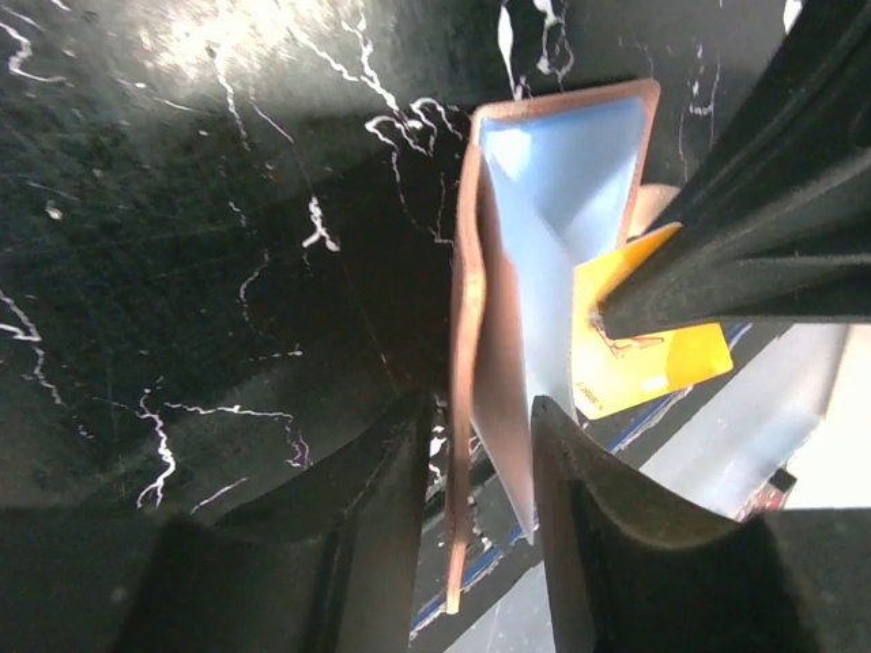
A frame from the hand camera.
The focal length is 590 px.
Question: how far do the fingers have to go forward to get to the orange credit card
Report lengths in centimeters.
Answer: 3.1 cm

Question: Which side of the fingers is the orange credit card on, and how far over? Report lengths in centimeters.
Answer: 5.2 cm to the right

